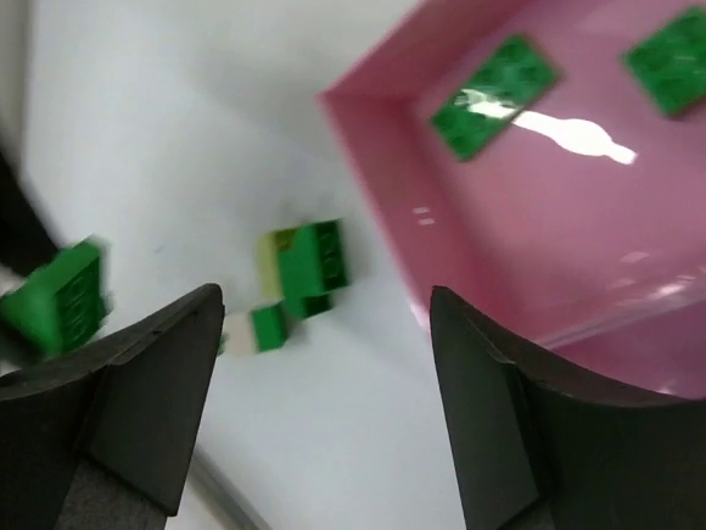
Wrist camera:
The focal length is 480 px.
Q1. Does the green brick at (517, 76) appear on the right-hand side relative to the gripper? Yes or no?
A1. yes

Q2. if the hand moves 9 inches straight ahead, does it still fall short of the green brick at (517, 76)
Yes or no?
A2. no

